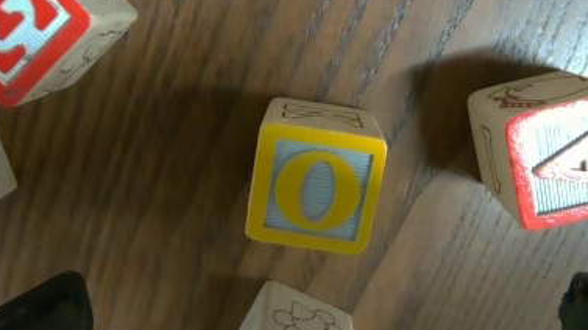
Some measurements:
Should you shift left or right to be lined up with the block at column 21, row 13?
Left.

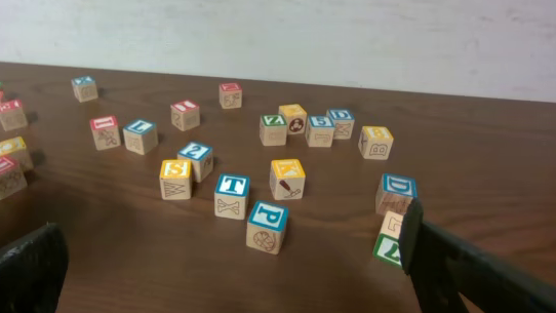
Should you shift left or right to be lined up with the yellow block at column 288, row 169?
Right.

